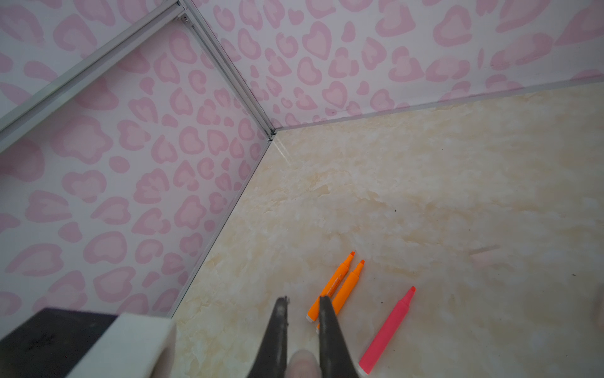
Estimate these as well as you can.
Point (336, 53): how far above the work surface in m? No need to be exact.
0.15 meters.
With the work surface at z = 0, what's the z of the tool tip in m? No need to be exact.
0.25 meters.
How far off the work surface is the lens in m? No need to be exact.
0.35 meters.
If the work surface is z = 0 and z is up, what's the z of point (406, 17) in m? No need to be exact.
0.16 meters.
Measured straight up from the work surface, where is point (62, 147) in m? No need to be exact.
0.33 meters.
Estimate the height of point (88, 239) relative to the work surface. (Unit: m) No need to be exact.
0.20 meters.
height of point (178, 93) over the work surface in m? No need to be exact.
0.26 meters.
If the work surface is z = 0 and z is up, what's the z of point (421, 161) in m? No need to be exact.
0.00 meters.
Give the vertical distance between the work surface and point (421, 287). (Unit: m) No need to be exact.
0.00 meters.
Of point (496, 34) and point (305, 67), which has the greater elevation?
Point (305, 67).
